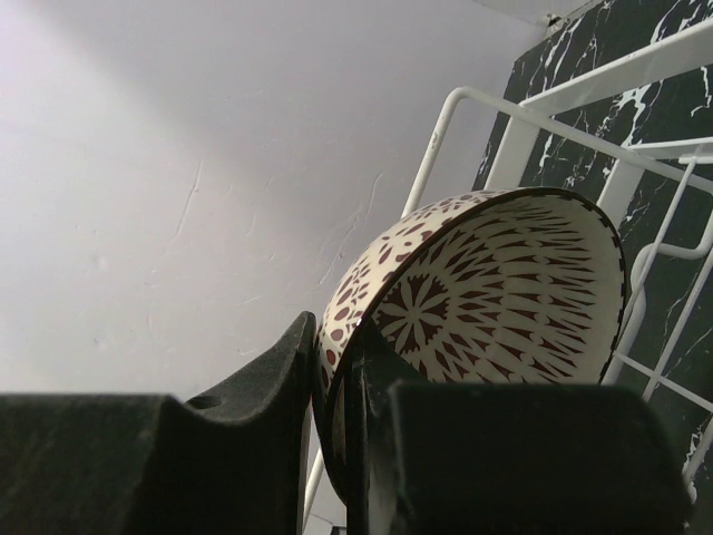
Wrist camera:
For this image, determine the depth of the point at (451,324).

I'd say 18.7 centimetres.

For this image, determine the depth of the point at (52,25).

I'd say 47.9 centimetres.

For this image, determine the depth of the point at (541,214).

I'd say 16.0 centimetres.

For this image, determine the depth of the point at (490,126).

I'd say 52.8 centimetres.

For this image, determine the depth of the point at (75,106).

I'd say 50.1 centimetres.

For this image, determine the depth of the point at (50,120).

I'd say 50.3 centimetres.

